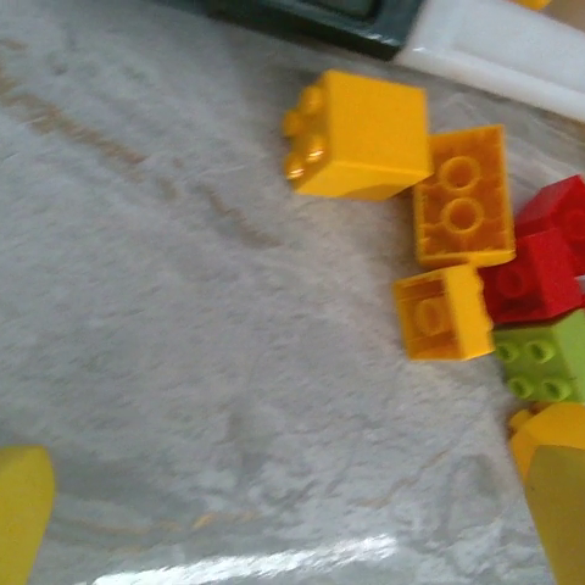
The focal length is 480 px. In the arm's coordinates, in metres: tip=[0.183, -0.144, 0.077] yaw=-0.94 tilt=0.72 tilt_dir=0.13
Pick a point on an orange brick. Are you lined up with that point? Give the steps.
Orange brick: at (443, 311)
Going straight down, the gripper lands at: (208, 434)
Error right in the image ≈ 0.077 m
Error up in the image ≈ 0.041 m
Image right, in the arm's axes = (cos(yaw), sin(yaw)) = (cos(-0.94), sin(-0.94)) = (0.590, -0.808)
Image up, in the arm's axes = (-sin(yaw), cos(yaw)) = (0.808, 0.590)
Move = error right × image right + error up × image up = 0.077 × (0.590, -0.808) + 0.041 × (0.808, 0.590) = (0.079, -0.038) m
New position = tip + move = (0.183, -0.144) + (0.079, -0.038) = (0.262, -0.182) m
Distance to move = √(0.079² + (-0.038)²) = 0.088 m
Lined up (within 0.02 m)? 0.088 ≥ 0.02, so no
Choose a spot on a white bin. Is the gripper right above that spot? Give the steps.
White bin: at (519, 55)
Going straight down, the gripper lands at: (208, 434)
Error right in the image ≈ 0.105 m
Error up in the image ≈ 0.137 m
Image right, in the arm's axes = (cos(yaw), sin(yaw)) = (cos(-0.94), sin(-0.94)) = (0.590, -0.808)
Image up, in the arm's axes = (-sin(yaw), cos(yaw)) = (0.808, 0.590)
Move = error right × image right + error up × image up = 0.105 × (0.590, -0.808) + 0.137 × (0.808, 0.590) = (0.173, -0.004) m
New position = tip + move = (0.183, -0.144) + (0.173, -0.004) = (0.356, -0.148) m
Distance to move = √(0.173² + (-0.004)²) = 0.173 m
Lined up (within 0.02 m)? 0.173 ≥ 0.02, so no
